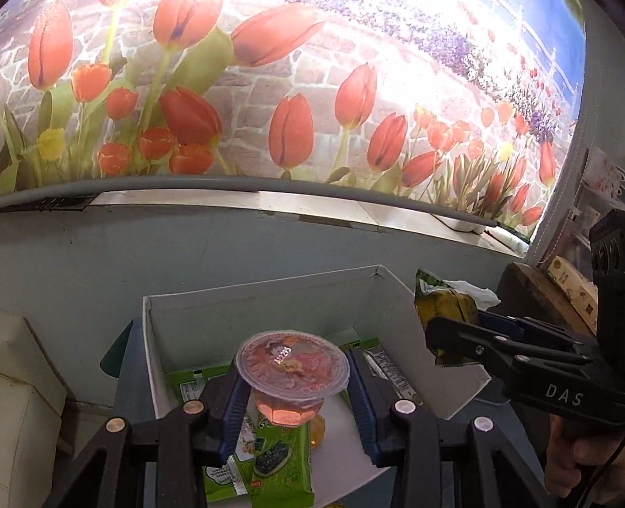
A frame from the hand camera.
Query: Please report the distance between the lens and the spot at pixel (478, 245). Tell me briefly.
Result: It's about 56.4 cm away.
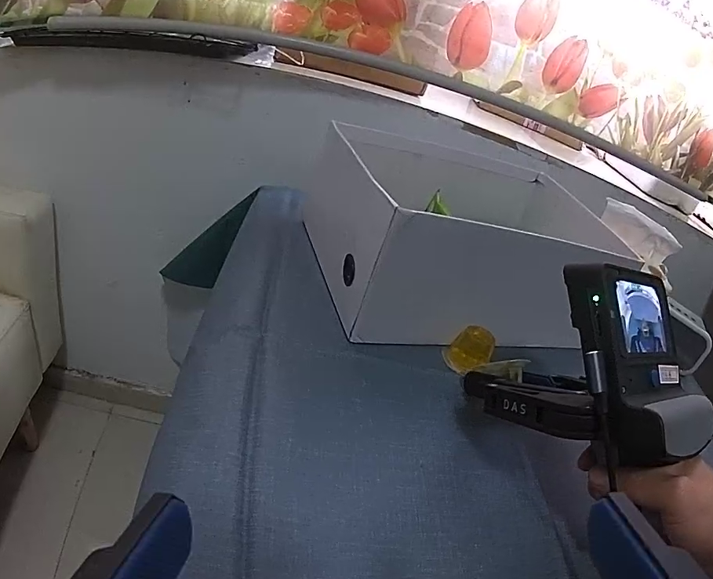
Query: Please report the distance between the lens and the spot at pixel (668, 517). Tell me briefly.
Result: It's about 22.0 cm away.
